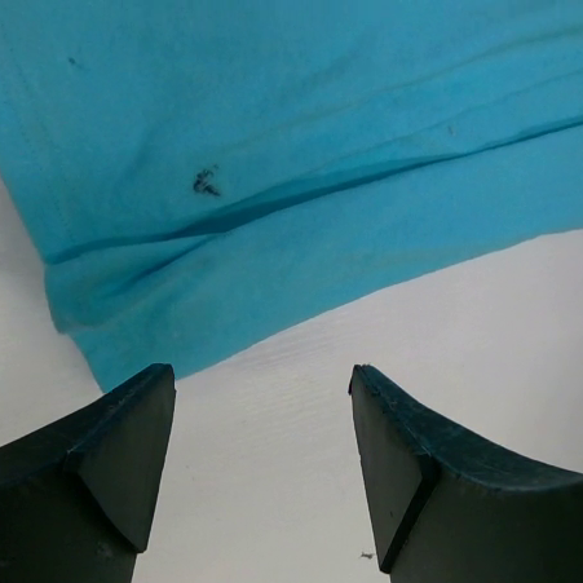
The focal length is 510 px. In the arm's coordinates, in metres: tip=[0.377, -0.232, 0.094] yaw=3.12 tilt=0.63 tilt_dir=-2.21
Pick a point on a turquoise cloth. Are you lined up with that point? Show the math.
Turquoise cloth: at (224, 168)
Spot straight below the gripper: (207, 306)
Offset right in the image ≈ 0.013 m
Offset up in the image ≈ 0.051 m
Image right, in the arm's axes = (cos(yaw), sin(yaw)) = (cos(3.12), sin(3.12)) = (-1.000, 0.022)
Image up, in the arm's axes = (-sin(yaw), cos(yaw)) = (-0.022, -1.000)
Move = offset right * image right + offset up * image up = 0.013 * (-1.000, 0.022) + 0.051 * (-0.022, -1.000) = (-0.014, -0.051) m
New position = tip + move = (0.377, -0.232) + (-0.014, -0.051) = (0.363, -0.283) m
Length of the move = sqrt((-0.014)^2 + (-0.051)^2) = 0.053 m
Lined up (within 0.02 m)? 0.053 >= 0.02, so no
